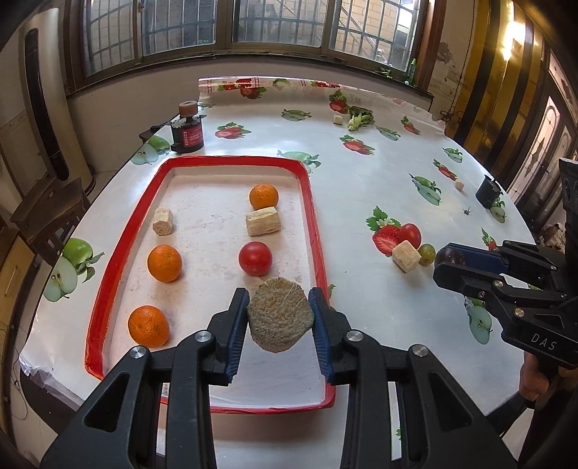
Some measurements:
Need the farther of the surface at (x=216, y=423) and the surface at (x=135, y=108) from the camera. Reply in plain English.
Between the surface at (x=216, y=423) and the surface at (x=135, y=108), the greater distance from the camera belongs to the surface at (x=135, y=108).

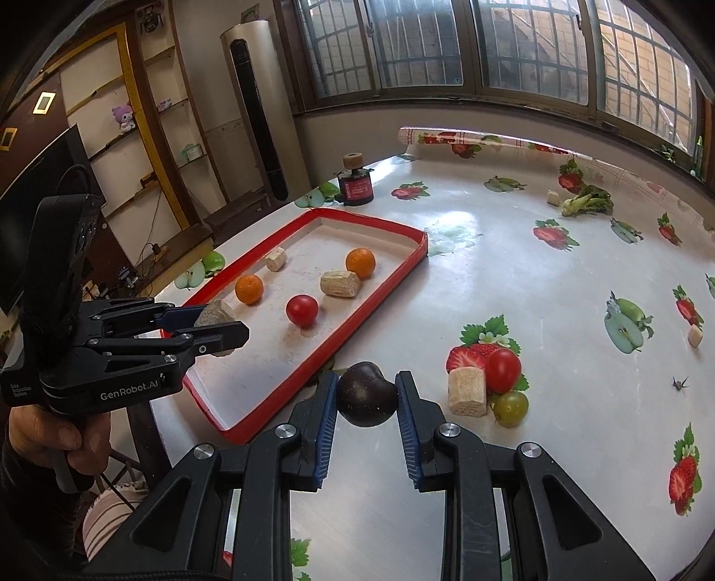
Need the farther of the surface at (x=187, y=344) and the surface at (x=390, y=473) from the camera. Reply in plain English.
Between the surface at (x=187, y=344) and the surface at (x=390, y=473), the greater distance from the camera belongs to the surface at (x=390, y=473).

